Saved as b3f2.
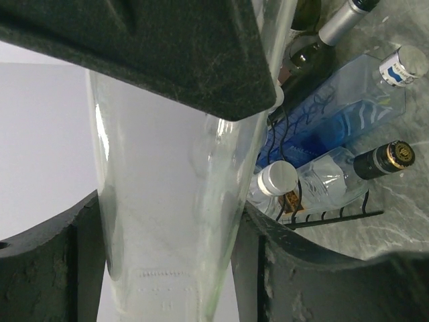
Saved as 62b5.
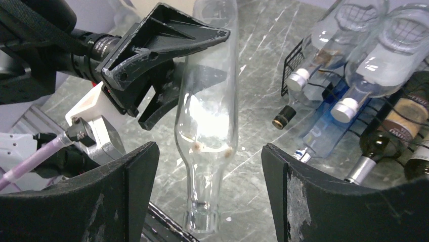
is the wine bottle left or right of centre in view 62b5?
right

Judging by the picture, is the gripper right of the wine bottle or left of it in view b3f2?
left

